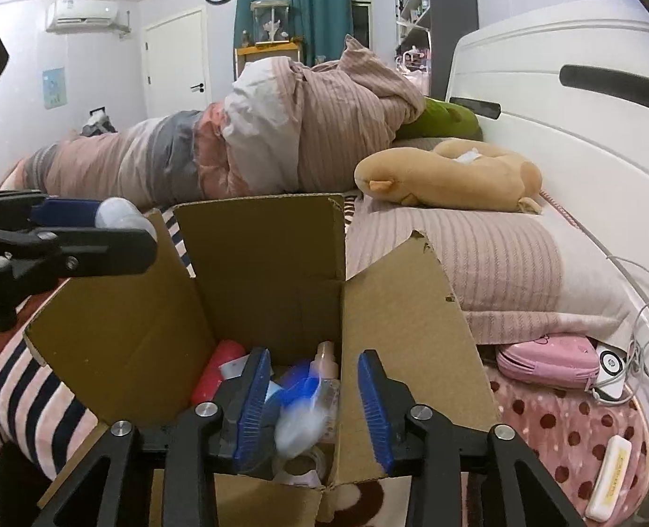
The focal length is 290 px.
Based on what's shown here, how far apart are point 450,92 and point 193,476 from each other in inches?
59.25

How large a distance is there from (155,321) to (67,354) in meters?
0.08

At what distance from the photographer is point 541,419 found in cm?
19.4

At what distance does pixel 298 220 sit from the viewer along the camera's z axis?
19.4 centimetres

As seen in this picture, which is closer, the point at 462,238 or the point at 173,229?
the point at 462,238

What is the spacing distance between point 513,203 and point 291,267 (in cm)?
37.6

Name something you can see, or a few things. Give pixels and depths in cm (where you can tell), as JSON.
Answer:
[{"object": "pink pouch", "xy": [545, 362], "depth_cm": 21.7}, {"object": "small white case", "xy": [611, 475]}, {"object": "blurred blue-capped white bottle", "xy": [303, 414]}, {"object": "open cardboard box", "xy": [259, 254], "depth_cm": 21.2}]

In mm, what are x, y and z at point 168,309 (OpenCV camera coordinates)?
(-124, 35, 205)

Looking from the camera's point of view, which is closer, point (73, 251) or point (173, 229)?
point (73, 251)

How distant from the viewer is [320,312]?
0.23 meters

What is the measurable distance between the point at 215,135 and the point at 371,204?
392 millimetres

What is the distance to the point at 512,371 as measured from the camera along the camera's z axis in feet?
0.77

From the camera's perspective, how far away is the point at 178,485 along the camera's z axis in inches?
1.67

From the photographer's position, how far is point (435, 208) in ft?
1.38

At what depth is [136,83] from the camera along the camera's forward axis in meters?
2.37

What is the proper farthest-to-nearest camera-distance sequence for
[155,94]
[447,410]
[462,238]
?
[155,94], [462,238], [447,410]

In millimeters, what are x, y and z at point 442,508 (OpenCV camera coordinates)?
(25, 49, 40)

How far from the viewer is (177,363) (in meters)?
0.20
